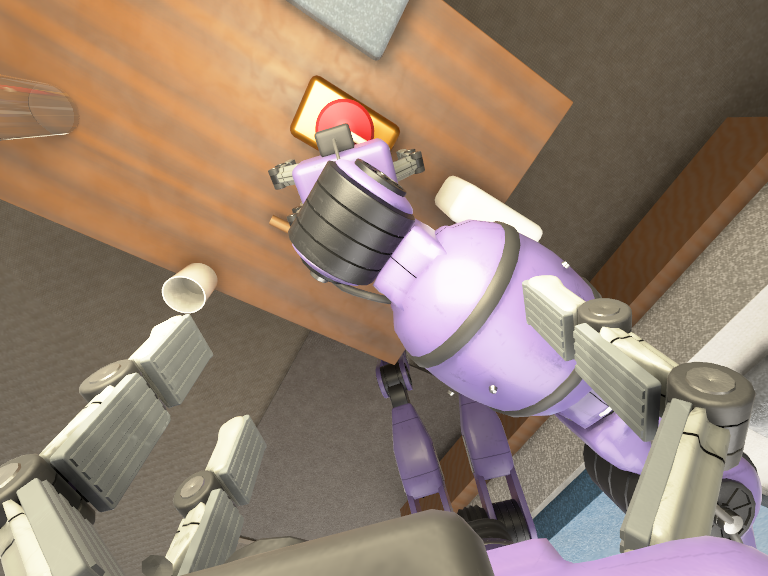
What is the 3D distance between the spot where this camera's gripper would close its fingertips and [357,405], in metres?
1.615

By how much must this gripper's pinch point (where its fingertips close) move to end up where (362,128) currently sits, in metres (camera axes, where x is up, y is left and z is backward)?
(0.203, 0.021, -0.251)

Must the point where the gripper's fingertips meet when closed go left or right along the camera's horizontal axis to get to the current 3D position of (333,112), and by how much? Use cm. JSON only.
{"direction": "left", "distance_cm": 5.2}

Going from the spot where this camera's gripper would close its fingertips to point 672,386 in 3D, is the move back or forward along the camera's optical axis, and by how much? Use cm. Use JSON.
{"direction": "back", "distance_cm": 6.9}

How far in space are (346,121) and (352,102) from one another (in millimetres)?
23

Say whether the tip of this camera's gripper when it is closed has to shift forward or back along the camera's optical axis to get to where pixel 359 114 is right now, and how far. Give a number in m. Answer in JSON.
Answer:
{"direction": "forward", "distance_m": 0.247}

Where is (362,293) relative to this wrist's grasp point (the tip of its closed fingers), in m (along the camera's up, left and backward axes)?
(0.020, 0.012, -0.109)

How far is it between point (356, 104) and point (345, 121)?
0.079 ft

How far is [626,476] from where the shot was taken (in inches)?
11.31

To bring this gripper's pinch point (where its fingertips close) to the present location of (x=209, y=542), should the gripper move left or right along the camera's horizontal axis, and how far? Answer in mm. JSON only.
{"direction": "left", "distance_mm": 52}

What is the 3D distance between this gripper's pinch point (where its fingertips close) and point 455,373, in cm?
9.9

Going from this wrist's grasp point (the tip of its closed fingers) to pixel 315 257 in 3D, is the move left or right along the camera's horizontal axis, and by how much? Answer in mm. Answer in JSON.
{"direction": "left", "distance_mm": 40}

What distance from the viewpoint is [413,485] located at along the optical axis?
89.4 cm

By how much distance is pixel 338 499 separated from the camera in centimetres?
193.3

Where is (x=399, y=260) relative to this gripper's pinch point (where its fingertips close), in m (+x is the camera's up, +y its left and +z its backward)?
(0.042, -0.014, -0.084)

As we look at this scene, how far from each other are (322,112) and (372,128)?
58 millimetres

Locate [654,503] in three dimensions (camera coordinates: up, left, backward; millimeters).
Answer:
(-39, -48, -64)

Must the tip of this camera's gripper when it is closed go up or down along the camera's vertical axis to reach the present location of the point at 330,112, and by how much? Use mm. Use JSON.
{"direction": "up", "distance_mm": 218}

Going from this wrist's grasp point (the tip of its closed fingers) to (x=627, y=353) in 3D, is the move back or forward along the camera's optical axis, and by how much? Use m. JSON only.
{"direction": "back", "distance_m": 0.055}

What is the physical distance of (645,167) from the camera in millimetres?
1342
